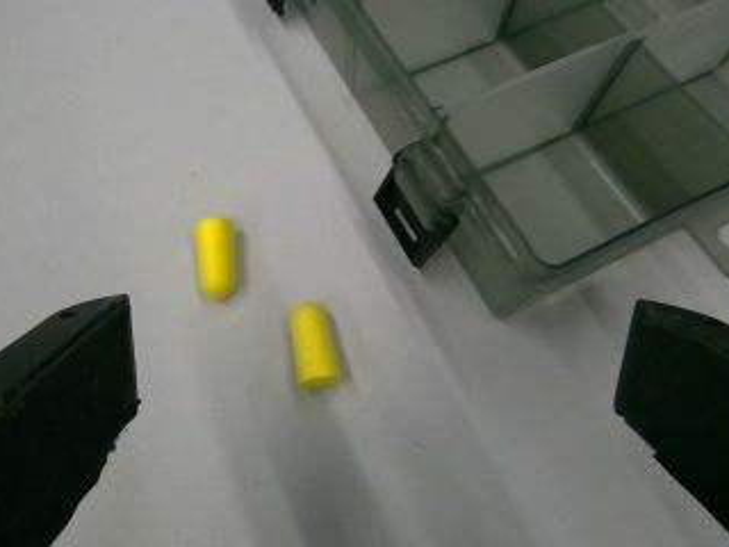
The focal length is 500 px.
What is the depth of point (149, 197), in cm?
17.1
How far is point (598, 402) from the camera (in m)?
0.14
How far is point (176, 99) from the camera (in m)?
0.19
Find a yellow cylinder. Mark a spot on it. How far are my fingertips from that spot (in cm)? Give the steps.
Where the fingertips would meet: pixel (364, 302), depth ~ 11.2 cm
Yellow cylinder: pixel (313, 347), depth ~ 13.8 cm
Ahead = object depth - fingertip depth = 13.8 - 11.2 = 2.6 cm
Right of the fingertips ~ -1.2 cm
Down from the fingertips ~ 1.4 cm
Total distance = sqrt(ahead**2 + right**2 + down**2) = sqrt(2.6**2 + (-1.2)**2 + 1.4**2) = 3.2 cm
